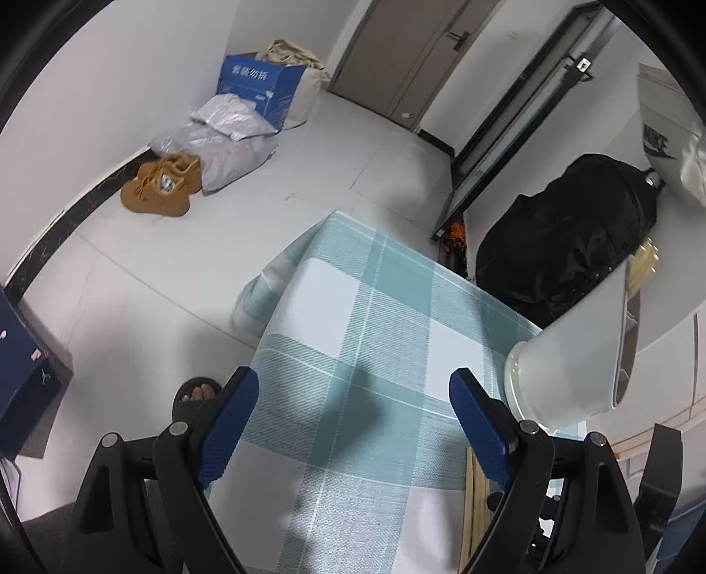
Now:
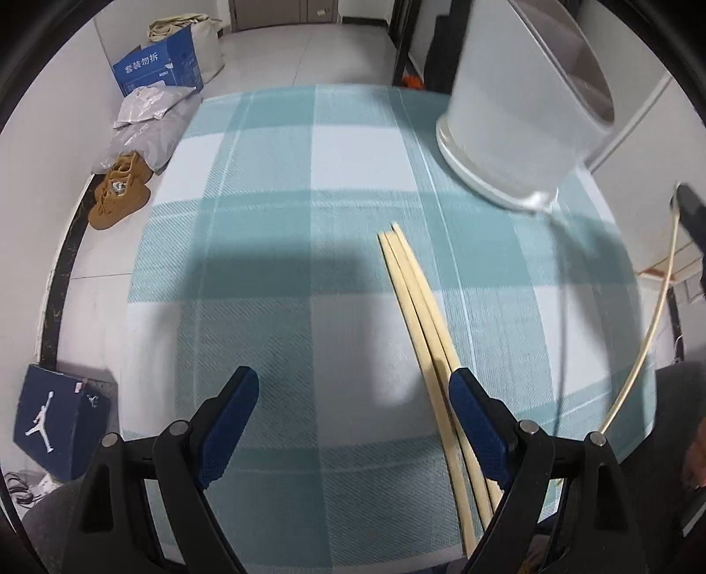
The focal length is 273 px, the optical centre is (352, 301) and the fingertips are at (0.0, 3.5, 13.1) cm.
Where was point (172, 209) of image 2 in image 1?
[306, 355]
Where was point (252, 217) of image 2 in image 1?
[378, 405]
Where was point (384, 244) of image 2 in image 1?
[468, 456]
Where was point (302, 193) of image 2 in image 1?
[417, 396]
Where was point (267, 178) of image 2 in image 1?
[395, 367]
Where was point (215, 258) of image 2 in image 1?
[344, 435]
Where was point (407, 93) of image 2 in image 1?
[492, 306]
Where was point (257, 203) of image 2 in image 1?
[384, 392]
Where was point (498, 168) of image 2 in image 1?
[540, 414]
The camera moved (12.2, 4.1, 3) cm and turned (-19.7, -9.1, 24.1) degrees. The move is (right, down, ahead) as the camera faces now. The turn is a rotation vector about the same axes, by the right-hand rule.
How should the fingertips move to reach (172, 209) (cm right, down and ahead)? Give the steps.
In image 1: (306, 355)
Lens distortion: too large to triangulate
Depth by eye ≈ 14.7 cm
Right of the camera ≈ -12.1 cm
Down from the camera ≈ -6.2 cm
From the fingertips = (right, down, depth) - fingertips = (-12.1, -6.2, 14.7) - (0.0, 3.5, 13.1) = (-12.1, -9.7, 1.6) cm
Between the fingers? no
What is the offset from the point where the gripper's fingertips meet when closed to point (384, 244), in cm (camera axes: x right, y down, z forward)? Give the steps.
In image 1: (468, 456)
Lens distortion: too large to triangulate
Depth by eye ≈ 15.2 cm
Right of the camera = (x - centre x) * depth / focal length = (384 - 352) * 15.2 / 273 = 1.8 cm
Down from the camera = (y - centre y) * depth / focal length = (244 - 301) * 15.2 / 273 = -3.2 cm
From the fingertips = (right, down, depth) - fingertips = (1.8, -3.2, 15.2) - (0.0, 3.5, 13.1) = (1.8, -6.7, 2.1) cm
Between the fingers? no
